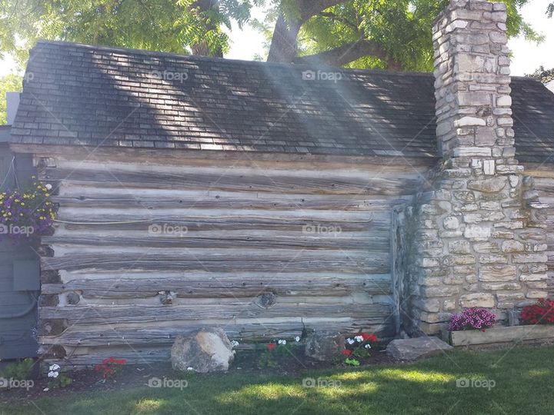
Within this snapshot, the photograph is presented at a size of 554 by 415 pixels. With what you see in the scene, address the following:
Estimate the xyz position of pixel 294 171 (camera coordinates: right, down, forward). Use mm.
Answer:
(243, -496, 7025)

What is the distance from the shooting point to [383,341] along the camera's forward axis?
7.15 metres

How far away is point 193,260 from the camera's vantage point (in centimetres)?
675

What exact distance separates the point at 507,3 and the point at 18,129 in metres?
11.7

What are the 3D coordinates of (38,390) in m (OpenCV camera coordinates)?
(-2.63, 2.03, 5.78)

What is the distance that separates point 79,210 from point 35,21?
9.52 m

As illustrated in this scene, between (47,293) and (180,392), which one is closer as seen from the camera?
(180,392)

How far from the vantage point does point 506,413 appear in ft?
15.0

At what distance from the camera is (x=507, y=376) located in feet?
17.7

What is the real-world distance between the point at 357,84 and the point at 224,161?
327 centimetres

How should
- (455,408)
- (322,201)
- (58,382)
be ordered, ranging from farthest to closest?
(322,201) → (58,382) → (455,408)

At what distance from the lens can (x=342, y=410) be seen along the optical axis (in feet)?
15.5

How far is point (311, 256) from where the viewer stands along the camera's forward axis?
23.2 feet

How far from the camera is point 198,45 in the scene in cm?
1319

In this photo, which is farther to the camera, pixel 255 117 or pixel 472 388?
pixel 255 117

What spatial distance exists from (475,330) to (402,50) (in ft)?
29.4

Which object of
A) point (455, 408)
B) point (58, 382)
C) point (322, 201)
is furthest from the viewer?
point (322, 201)

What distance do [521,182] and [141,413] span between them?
554cm

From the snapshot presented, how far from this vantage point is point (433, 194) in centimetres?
661

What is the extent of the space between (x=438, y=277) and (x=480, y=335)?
0.90m

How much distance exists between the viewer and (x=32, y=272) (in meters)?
6.83

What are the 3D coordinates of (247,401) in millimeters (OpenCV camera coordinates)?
(-289, 1919, 5042)

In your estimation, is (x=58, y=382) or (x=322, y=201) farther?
(x=322, y=201)
